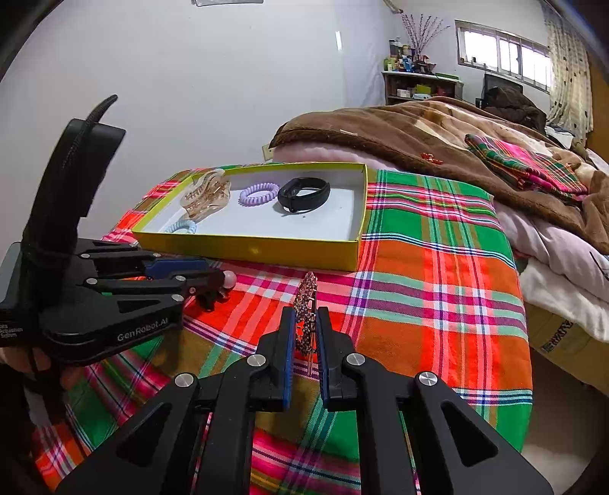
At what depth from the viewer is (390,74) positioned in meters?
1.606

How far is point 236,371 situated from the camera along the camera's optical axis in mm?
68

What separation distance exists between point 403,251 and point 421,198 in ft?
0.346

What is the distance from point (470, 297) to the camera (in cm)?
14.9

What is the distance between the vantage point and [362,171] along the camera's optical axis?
10.71 inches

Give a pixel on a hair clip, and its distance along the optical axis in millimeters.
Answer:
[306, 304], 123 millimeters

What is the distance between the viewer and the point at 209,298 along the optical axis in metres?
0.182

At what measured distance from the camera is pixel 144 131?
0.692 m

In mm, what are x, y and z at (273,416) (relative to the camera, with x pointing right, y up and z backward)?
(-18, -97, -117)

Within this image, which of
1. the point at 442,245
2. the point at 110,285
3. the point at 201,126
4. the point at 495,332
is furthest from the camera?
the point at 201,126

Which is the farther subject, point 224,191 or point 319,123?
point 319,123

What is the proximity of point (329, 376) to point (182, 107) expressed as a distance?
43.25 inches

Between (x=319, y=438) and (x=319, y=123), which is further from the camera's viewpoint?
(x=319, y=123)

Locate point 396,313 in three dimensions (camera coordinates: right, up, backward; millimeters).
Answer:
(67, -41, -154)

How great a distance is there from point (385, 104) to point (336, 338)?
2.454m

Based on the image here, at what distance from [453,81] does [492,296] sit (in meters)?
2.172

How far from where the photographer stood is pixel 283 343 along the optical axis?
0.086 metres

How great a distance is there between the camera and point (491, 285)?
151 mm
